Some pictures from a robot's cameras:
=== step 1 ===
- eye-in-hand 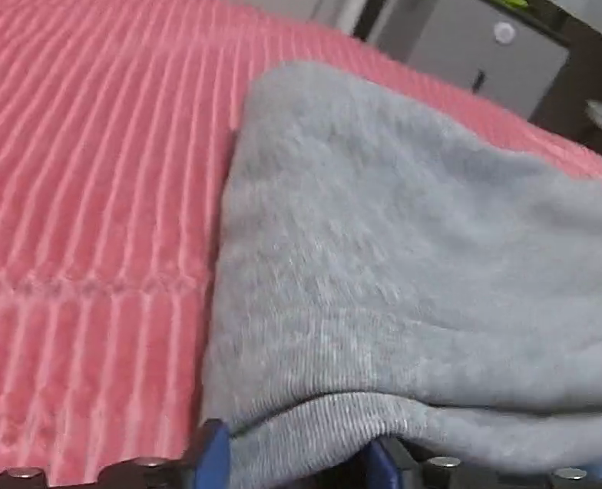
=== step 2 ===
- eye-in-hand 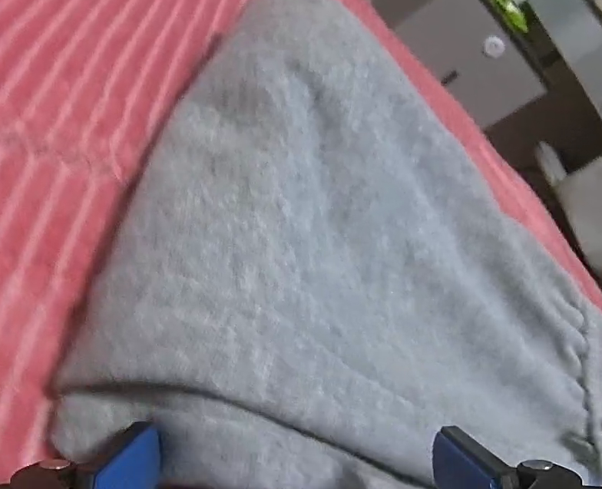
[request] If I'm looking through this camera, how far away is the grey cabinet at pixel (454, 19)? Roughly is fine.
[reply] 1.33 m
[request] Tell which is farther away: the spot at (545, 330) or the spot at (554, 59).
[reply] The spot at (554, 59)
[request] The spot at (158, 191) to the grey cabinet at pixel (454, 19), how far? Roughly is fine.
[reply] 1.35 m
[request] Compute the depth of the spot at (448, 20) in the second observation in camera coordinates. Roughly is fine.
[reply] 1.34 m
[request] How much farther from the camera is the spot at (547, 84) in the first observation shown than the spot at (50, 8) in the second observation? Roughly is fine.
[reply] 1.20 m
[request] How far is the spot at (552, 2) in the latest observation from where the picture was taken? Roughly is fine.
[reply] 1.44 m
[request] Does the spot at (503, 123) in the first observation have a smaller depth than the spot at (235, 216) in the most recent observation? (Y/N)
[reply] N
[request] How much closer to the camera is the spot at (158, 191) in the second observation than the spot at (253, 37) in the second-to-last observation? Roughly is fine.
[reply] 0.29 m
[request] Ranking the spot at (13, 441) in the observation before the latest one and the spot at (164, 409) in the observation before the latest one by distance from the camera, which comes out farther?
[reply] The spot at (164, 409) in the observation before the latest one
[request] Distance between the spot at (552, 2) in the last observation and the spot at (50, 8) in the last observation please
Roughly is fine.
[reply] 1.59 m
